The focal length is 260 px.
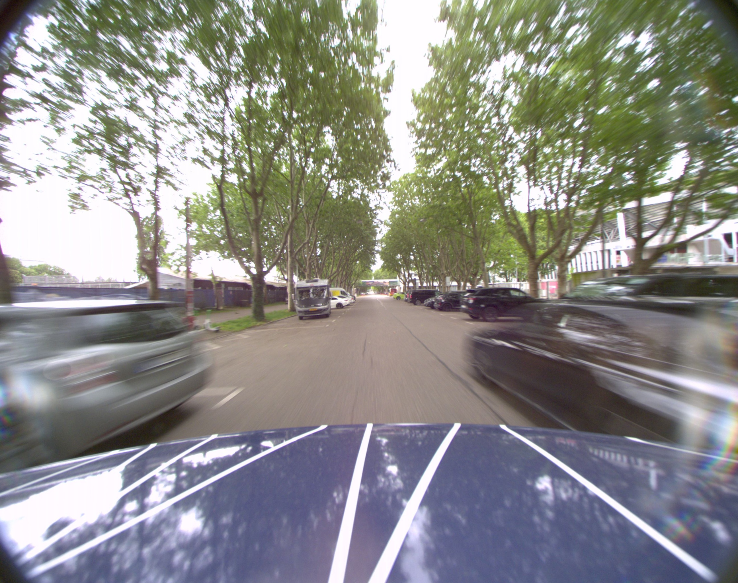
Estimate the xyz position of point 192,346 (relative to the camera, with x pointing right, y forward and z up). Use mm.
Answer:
(-2400, 3493, -693)

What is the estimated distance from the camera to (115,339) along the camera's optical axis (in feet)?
10.3

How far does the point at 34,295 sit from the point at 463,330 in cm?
1966

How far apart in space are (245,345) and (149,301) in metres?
12.4

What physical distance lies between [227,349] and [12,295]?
9.47m

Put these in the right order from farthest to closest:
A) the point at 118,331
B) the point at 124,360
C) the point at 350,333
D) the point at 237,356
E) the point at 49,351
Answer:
the point at 350,333
the point at 237,356
the point at 118,331
the point at 124,360
the point at 49,351

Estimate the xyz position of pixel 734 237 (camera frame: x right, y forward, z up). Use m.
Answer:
(76.40, 54.36, 11.89)

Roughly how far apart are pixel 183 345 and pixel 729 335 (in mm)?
5321

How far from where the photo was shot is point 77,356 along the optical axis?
2.23 meters

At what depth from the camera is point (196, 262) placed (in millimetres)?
22525

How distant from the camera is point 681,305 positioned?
5693mm

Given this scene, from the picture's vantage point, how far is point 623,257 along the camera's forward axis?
71419 millimetres

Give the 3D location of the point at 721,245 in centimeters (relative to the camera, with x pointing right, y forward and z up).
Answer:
(7029, 5194, 977)

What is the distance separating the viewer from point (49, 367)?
2.19m

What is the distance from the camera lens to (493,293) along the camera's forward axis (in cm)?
1330

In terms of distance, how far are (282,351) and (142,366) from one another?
5394 millimetres

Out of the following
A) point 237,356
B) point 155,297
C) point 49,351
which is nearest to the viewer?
point 49,351

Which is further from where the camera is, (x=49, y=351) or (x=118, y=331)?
(x=118, y=331)

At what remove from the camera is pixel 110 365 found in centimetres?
244

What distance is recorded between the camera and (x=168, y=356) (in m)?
3.03

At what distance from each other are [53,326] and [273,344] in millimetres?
7173

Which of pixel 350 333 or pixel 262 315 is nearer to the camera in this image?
pixel 350 333
